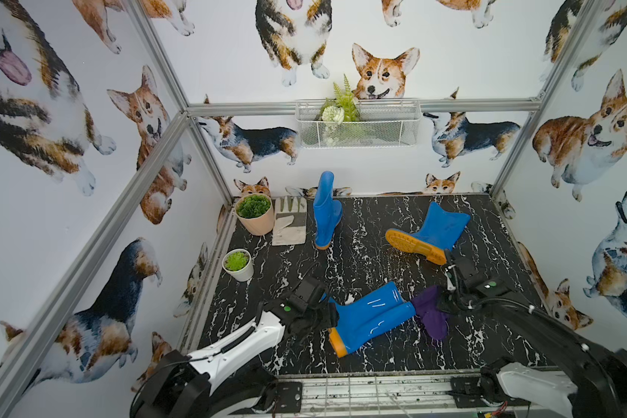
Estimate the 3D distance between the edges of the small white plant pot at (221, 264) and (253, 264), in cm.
10.3
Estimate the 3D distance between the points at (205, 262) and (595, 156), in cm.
132.6
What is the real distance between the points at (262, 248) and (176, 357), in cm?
64.5
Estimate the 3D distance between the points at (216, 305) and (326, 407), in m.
0.476
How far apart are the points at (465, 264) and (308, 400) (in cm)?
55.6
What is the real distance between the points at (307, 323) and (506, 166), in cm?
99.4
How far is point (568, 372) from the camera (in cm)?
46.1
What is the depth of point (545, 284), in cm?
99.0
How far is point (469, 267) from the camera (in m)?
0.676
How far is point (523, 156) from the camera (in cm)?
108.5
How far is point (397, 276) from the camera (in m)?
0.992
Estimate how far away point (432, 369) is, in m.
0.802
